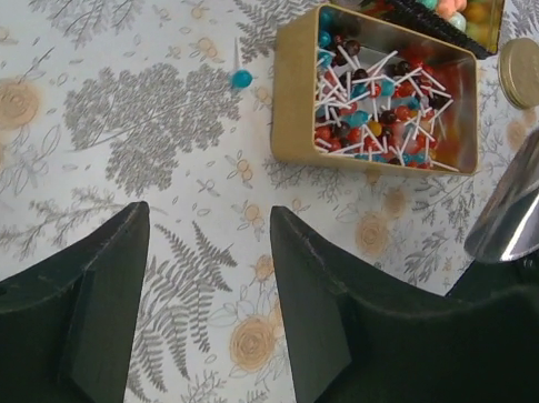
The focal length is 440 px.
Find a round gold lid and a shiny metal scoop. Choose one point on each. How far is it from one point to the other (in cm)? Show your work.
Round gold lid: pixel (523, 71), depth ≈ 50.0 cm
Shiny metal scoop: pixel (530, 207), depth ≈ 25.4 cm
Gap in the image plane ≈ 21.8 cm
Depth gap = 50.0 - 25.4 = 24.6 cm
Total distance = √(gap in the image plane² + depth gap²) = √(21.8² + 24.6²) = 32.9 cm
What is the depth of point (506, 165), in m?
0.491
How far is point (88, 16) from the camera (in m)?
0.289
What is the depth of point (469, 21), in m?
0.451
